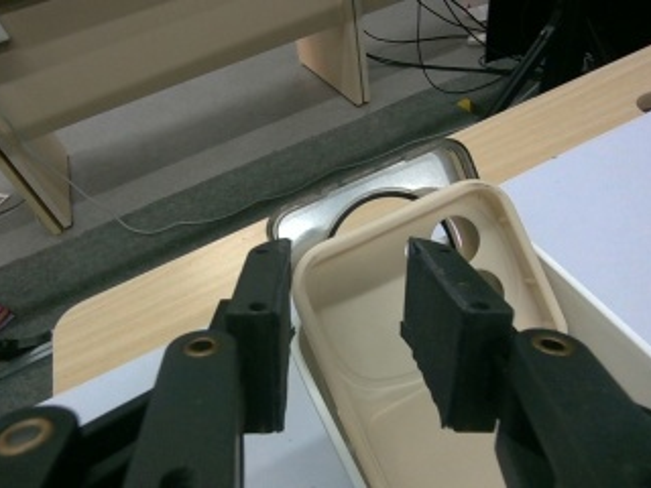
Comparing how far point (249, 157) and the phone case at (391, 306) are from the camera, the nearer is the phone case at (391, 306).
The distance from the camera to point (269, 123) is 6 feet.
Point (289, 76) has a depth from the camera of 7 feet.
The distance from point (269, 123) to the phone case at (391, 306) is 6 feet.
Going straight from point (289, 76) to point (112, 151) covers 3 feet.
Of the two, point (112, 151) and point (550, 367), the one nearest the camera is point (550, 367).
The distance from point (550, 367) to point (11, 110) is 5 feet.
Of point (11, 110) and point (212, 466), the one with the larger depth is point (11, 110).
